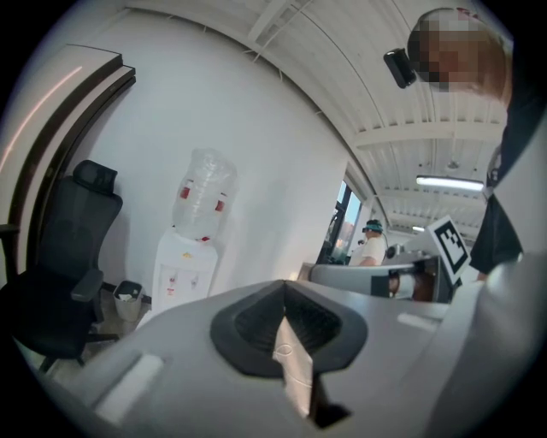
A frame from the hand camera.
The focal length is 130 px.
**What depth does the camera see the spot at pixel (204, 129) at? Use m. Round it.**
0.80 meters

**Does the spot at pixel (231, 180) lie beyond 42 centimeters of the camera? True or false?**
true

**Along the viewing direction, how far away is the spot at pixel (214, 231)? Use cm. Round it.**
66 centimeters

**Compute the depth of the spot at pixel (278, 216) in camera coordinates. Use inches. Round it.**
51 inches

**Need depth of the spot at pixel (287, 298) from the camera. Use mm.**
97 millimeters

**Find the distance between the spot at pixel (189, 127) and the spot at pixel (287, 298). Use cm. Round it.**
119 centimeters

